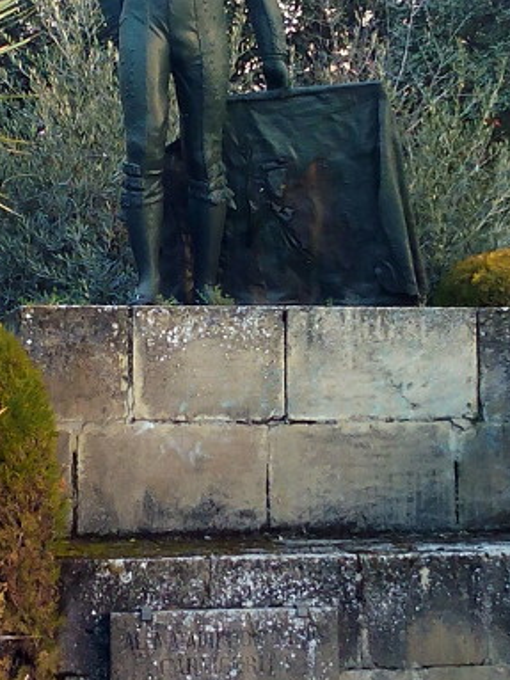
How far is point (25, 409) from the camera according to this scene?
4326mm

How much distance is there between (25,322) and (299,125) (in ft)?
5.70

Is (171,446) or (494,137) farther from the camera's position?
(494,137)

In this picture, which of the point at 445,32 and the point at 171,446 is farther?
the point at 445,32

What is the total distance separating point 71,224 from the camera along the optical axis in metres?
10.5

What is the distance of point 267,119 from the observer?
6.11 meters

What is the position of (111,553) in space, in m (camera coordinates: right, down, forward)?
(-0.51, 0.76, 4.75)

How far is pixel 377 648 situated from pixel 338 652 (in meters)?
0.15

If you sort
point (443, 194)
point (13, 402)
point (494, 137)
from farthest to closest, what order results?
point (494, 137) > point (443, 194) > point (13, 402)

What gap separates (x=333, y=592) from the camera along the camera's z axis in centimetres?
460

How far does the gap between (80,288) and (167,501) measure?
4.94m

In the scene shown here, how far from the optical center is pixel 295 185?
20.0 ft

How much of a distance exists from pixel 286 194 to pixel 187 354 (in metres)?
1.20

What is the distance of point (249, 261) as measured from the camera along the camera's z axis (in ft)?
20.3

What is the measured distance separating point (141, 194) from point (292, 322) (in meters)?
0.97

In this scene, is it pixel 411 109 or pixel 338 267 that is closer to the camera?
pixel 338 267

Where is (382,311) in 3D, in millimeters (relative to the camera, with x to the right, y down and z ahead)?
(528, -118, 5433)

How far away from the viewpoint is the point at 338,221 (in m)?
6.10

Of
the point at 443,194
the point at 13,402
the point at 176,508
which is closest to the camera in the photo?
the point at 13,402

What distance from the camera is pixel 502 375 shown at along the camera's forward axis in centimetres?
551

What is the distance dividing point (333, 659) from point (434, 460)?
1178 mm

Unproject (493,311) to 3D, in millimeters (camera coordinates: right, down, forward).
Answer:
(997, -120, 5509)

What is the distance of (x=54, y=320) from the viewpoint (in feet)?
17.0
